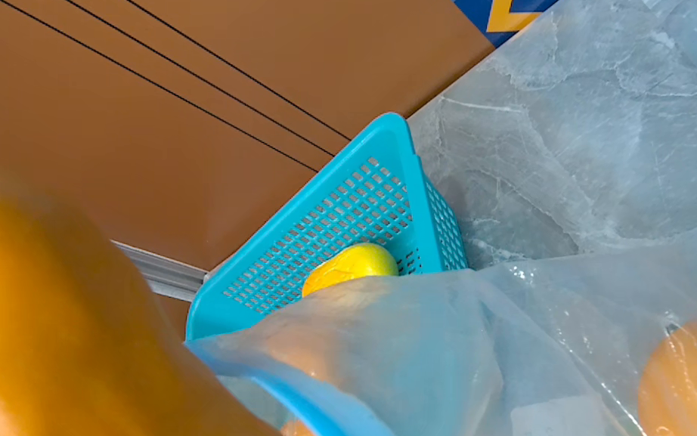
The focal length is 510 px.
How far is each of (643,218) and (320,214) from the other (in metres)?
0.29

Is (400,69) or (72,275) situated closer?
(72,275)

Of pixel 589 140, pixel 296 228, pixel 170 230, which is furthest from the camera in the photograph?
pixel 170 230

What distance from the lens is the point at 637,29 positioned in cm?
39.3

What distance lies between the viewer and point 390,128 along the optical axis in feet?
1.37

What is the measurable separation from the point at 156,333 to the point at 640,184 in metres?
0.35

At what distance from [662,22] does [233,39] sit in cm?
38.6

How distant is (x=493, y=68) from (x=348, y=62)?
152 millimetres

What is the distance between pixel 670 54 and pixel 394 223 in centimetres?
26.5

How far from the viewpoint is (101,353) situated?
91 millimetres

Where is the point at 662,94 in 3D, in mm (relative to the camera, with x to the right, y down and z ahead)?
(231, -85, 355)

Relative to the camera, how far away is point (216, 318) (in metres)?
0.60

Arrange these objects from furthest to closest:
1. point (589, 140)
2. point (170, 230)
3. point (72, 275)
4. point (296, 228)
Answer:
point (170, 230) > point (296, 228) > point (589, 140) > point (72, 275)

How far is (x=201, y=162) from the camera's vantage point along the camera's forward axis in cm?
68.8

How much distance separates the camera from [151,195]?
29.12 inches

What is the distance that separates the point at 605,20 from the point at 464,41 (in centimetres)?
15.1

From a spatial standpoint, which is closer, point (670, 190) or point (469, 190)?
point (670, 190)

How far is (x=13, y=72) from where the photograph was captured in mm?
580

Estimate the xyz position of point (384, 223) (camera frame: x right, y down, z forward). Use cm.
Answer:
(3.8, 0.7, 50.2)

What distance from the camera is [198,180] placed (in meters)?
0.71

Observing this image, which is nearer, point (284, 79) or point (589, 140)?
point (589, 140)

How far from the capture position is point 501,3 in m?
0.50

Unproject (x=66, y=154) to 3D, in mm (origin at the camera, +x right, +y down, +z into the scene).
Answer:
(-323, -63, 673)
